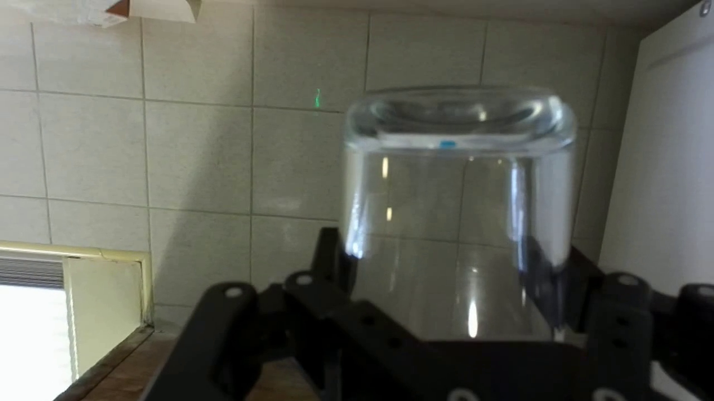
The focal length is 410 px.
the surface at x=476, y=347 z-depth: 9.4 cm
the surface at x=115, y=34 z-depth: 39.1 cm
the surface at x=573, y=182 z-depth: 40.1 cm
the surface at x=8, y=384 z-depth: 50.7 cm
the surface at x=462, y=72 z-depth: 38.4 cm
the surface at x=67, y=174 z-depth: 42.0 cm
